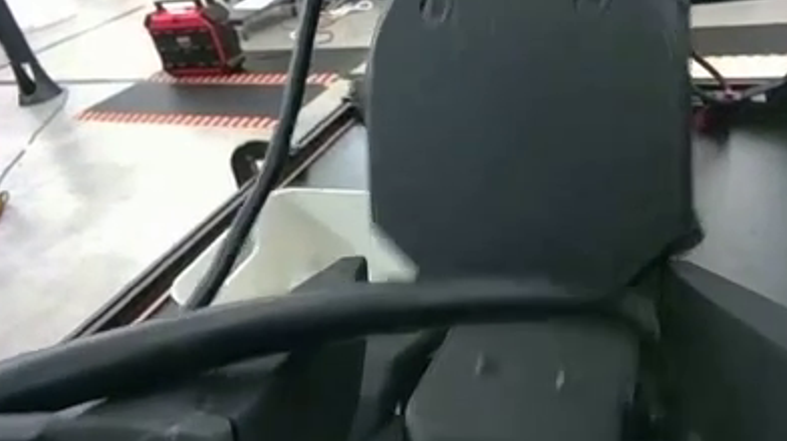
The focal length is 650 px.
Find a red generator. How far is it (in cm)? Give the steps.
Position in the image: (195, 35)
Edge pixels: (151, 37), (239, 37)
Size in pixels = 239 - 151 = 88 px
Physical size: about 49.8 cm
Distance from the camera = focal length * physical size / size in pixels = 650 * 49.8 / 88 = 367.8 cm
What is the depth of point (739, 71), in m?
0.754
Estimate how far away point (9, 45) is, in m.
3.574
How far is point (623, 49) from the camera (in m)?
0.107
